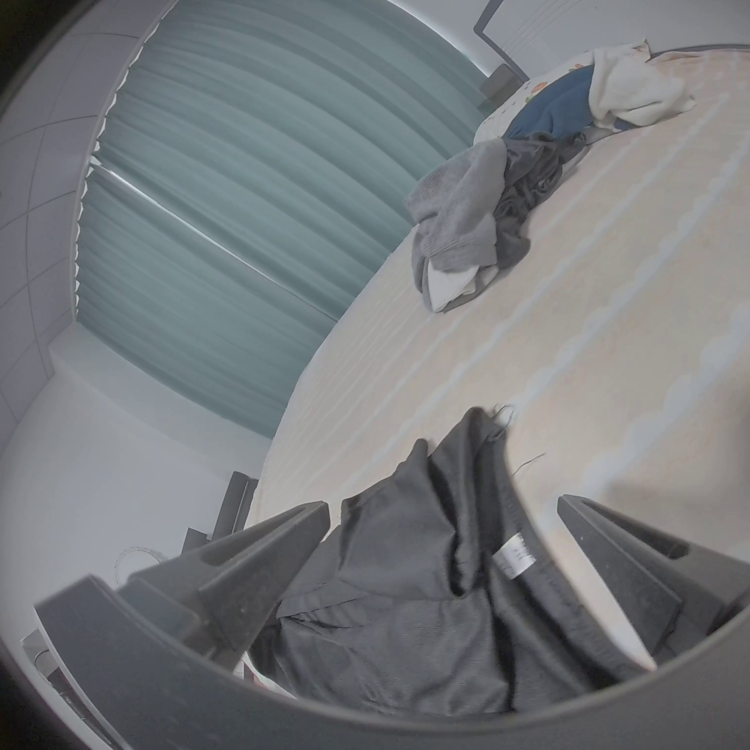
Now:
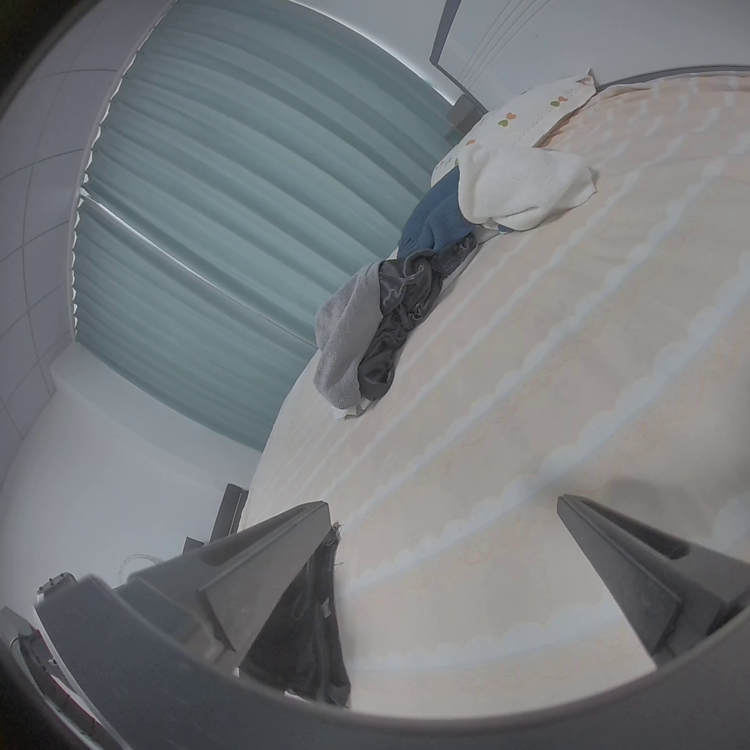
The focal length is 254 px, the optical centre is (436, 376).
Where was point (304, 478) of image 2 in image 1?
[372, 406]
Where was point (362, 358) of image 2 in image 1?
[494, 214]
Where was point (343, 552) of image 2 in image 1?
[538, 437]
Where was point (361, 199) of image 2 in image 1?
[392, 162]
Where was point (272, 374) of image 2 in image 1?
[285, 350]
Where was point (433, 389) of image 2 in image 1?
[621, 215]
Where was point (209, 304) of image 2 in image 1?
[221, 273]
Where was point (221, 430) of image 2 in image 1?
[227, 416]
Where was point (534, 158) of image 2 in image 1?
[651, 70]
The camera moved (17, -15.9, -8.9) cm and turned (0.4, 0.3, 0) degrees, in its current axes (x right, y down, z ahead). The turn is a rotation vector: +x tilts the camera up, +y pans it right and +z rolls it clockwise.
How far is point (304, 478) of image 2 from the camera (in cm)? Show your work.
In image 1: (372, 406)
Lens distortion: too large to triangulate
Estimated depth ≈ 46.3 cm
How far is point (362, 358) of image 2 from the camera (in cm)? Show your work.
In image 1: (494, 214)
Lens distortion: too large to triangulate
Estimated depth ≈ 35.4 cm
